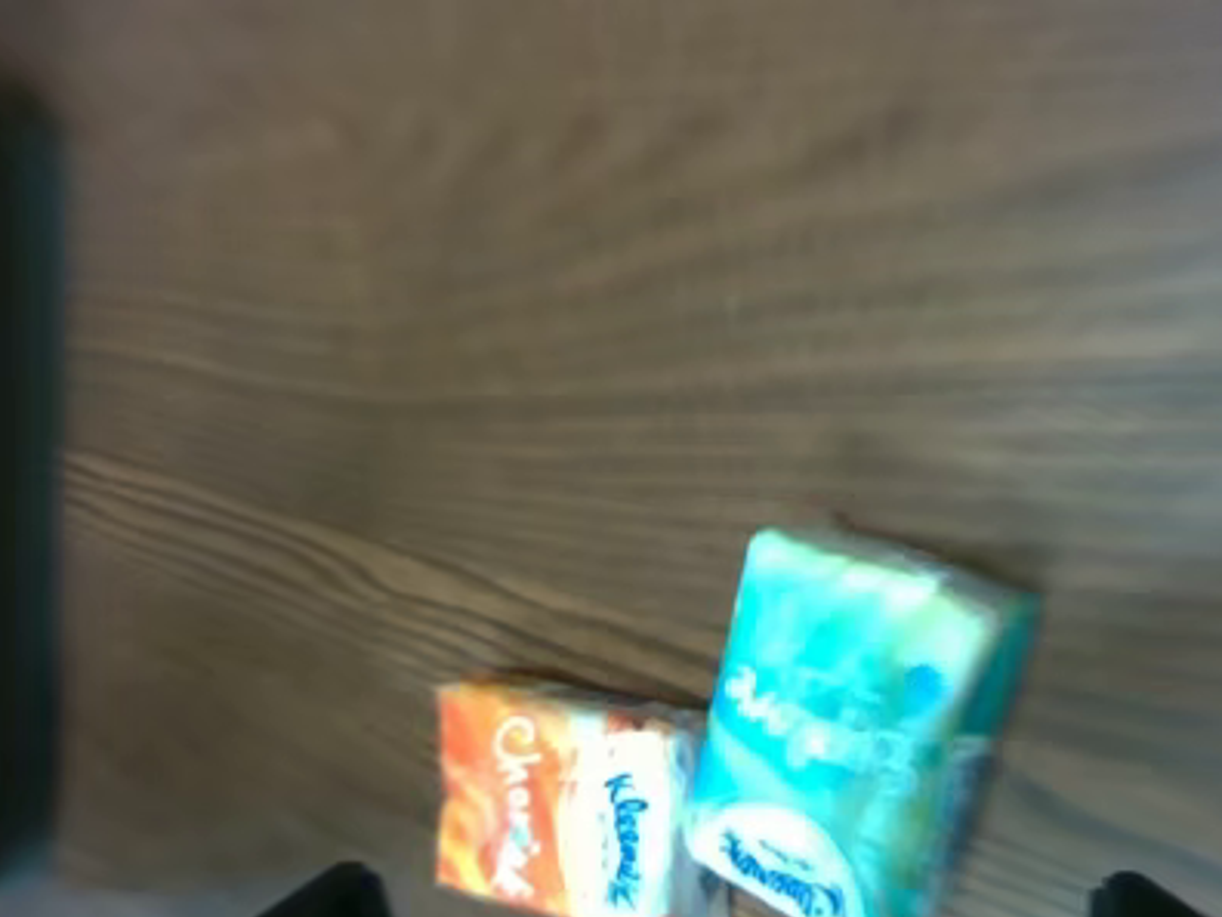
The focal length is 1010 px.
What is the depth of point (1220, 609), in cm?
17.9
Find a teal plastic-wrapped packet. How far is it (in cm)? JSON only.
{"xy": [874, 659], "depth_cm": 18.4}
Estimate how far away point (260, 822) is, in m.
0.34
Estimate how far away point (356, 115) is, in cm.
29.1
